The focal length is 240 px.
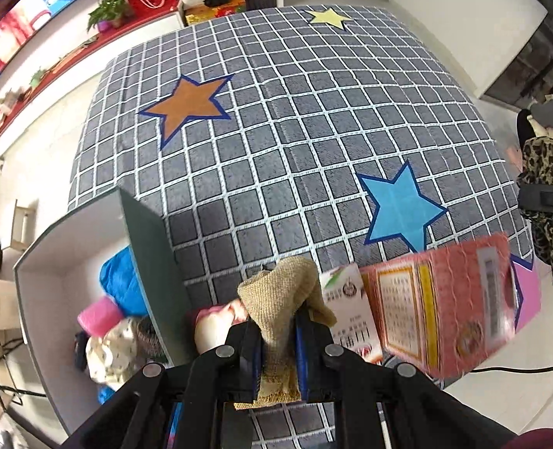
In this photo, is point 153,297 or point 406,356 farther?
point 153,297

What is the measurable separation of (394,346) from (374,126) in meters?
0.273

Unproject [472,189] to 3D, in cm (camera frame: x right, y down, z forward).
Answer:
(29.3, -6.1, 26.6)

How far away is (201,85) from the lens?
1.039ft

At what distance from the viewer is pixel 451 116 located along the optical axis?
298 mm

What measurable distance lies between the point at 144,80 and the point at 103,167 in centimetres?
18.8

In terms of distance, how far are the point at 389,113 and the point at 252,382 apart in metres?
0.363

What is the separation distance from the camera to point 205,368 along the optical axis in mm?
63

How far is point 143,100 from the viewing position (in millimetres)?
316

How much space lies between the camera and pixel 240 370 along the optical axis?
68 millimetres

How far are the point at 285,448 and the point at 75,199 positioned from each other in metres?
0.446

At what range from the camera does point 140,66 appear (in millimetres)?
345

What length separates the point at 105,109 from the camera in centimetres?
31.2

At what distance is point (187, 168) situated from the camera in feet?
0.918

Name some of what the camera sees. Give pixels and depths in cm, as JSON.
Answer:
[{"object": "white carton", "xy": [351, 310], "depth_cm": 17.4}, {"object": "tan burlap cloth", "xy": [283, 294], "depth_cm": 8.8}, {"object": "patterned cloth", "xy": [108, 353], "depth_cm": 15.0}, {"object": "pink-red carton", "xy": [454, 306], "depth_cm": 9.5}, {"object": "grey checked carpet", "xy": [283, 135], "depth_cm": 28.7}, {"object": "pink roll", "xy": [99, 316], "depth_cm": 16.7}]

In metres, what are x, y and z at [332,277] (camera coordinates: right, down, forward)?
(0.045, 0.042, 0.184)

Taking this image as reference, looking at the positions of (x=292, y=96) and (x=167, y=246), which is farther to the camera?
(x=292, y=96)

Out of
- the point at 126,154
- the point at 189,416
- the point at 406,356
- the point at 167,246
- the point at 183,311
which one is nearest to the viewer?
the point at 189,416
